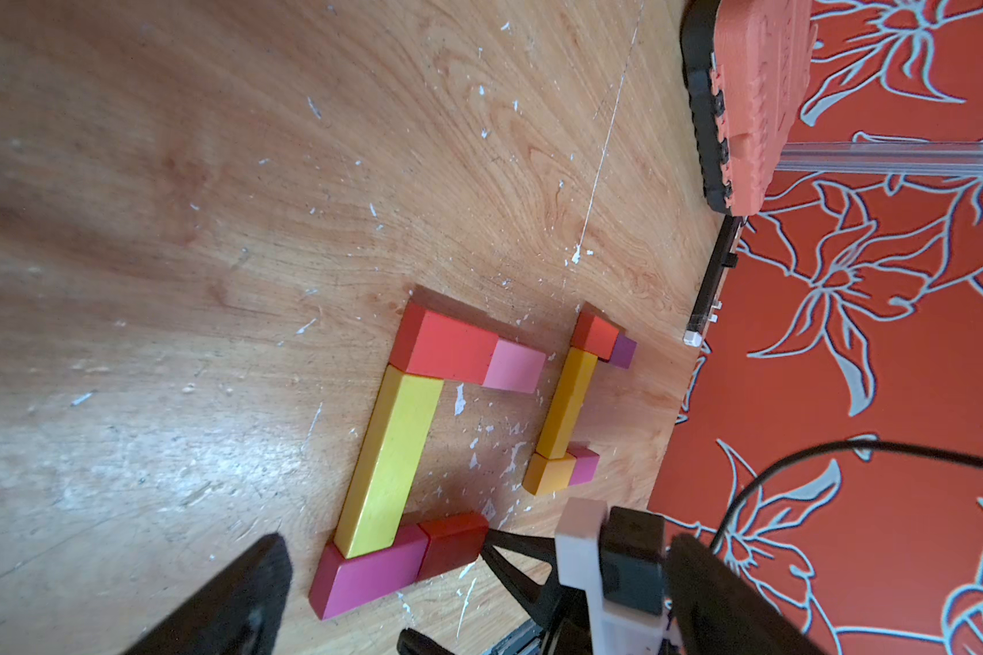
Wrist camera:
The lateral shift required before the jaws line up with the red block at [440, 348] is 0.7 inches left.
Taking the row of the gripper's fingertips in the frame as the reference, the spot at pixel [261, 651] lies below it.
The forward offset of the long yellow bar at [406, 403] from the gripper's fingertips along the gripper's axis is 3.6 inches.
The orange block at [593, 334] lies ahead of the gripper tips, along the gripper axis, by 8.8 inches.
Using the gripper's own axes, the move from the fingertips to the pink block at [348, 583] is 2.5 inches left, 4.0 inches down and 2.2 inches forward.
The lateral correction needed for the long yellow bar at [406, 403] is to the left.
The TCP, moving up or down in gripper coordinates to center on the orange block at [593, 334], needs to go 2.2 inches down.
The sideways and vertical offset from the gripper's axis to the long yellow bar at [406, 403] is 1.3 inches left and 1.0 inches down.
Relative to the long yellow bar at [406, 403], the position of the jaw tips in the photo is lower.
